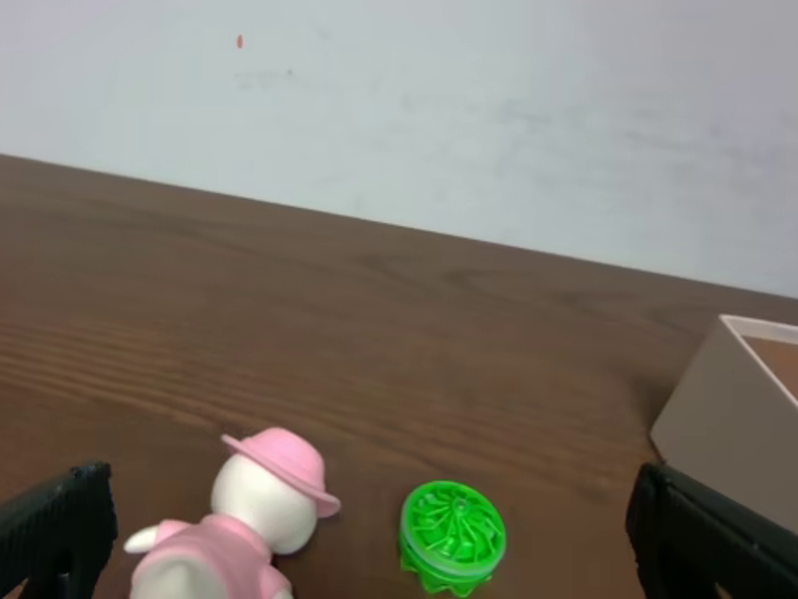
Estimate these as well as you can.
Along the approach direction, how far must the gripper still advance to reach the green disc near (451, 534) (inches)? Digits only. 4
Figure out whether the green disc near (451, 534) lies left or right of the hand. right
